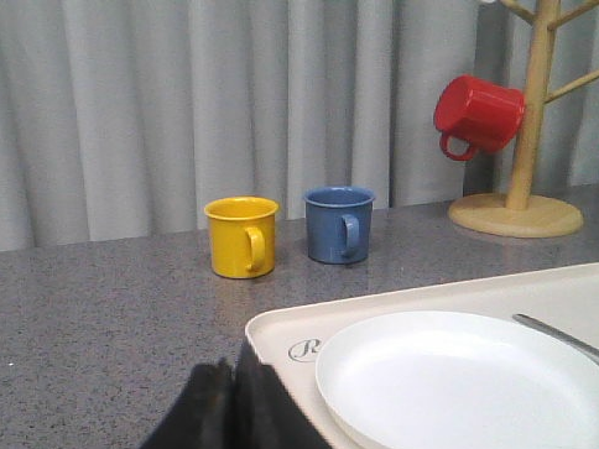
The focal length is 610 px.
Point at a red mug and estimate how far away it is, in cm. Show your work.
Position in the image: (478, 111)
Edge pixels: (435, 109), (515, 133)
Apparent span = sqrt((515 - 435)**2 + (133 - 109)**2) = 84 px
True span ~ 9.6 cm
Depth = focal length * true span / apparent span = 610 * 9.6 / 84 = 69.7 cm
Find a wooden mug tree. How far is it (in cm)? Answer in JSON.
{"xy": [516, 213], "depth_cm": 75.8}
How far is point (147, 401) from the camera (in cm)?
43.1
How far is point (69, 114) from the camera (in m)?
0.726
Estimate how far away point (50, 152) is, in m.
0.740
